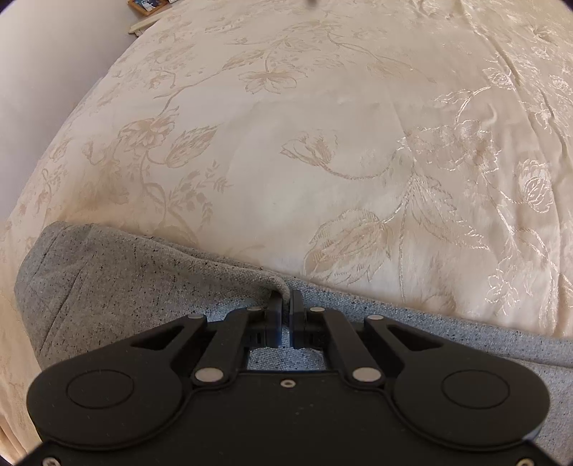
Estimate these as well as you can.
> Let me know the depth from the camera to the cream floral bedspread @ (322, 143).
Approximately 21.2 centimetres
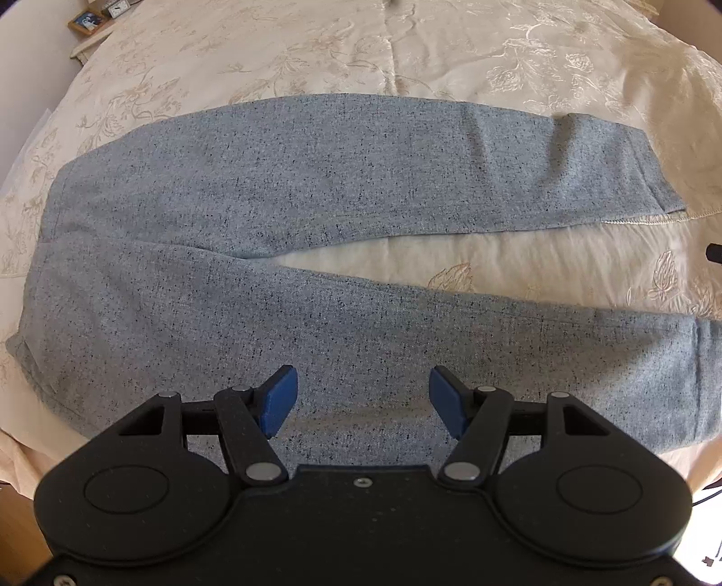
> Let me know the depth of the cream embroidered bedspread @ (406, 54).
Approximately 36.6 centimetres
